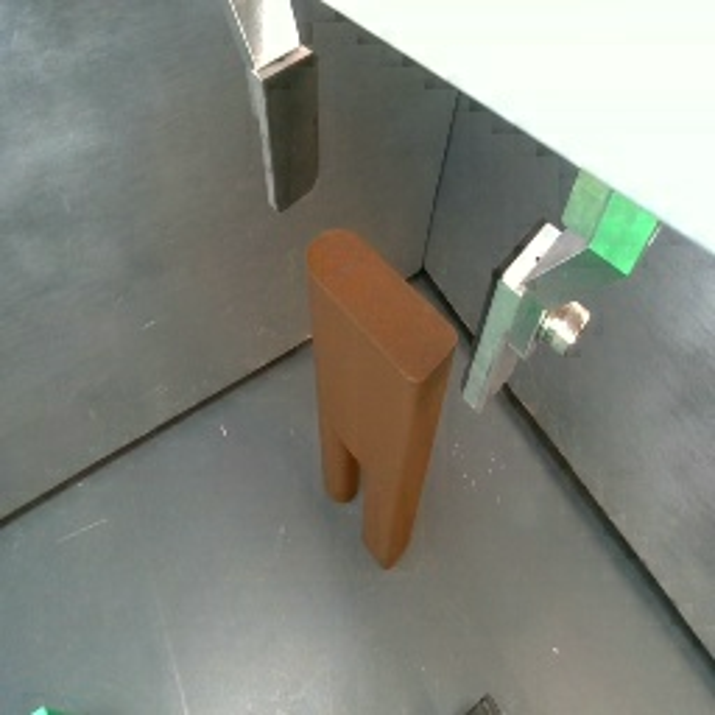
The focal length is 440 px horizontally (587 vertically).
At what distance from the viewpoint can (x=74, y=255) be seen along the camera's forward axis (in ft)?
0.881

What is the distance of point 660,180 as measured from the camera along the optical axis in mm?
64

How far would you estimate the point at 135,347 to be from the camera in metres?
0.287

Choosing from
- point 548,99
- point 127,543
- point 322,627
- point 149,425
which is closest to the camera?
point 548,99

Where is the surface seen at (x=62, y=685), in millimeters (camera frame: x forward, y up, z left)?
(236, -133, 156)

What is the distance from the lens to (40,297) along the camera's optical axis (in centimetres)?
26.4

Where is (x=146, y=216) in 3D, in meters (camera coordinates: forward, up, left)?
(0.282, 0.070, 0.131)

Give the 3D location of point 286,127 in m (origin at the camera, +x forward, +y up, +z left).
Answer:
(0.145, 0.058, 0.021)

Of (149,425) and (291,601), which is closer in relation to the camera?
(291,601)

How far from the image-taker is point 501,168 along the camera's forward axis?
1.081 ft

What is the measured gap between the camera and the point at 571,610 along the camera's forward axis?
0.253m

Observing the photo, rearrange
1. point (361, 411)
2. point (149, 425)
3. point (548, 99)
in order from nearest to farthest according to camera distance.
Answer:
point (548, 99) < point (361, 411) < point (149, 425)

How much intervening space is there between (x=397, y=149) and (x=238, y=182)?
4.98 inches

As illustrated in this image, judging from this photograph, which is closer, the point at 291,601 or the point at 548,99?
the point at 548,99

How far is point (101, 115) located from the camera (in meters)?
0.267

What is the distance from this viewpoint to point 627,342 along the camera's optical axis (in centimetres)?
26.9

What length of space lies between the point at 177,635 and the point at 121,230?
18.8cm

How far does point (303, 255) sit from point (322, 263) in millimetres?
163

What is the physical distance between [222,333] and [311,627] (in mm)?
157

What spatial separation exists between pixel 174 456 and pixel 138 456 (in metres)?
0.025

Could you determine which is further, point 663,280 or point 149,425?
point 149,425

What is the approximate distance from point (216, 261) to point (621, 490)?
282 mm

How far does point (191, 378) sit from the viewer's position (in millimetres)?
303
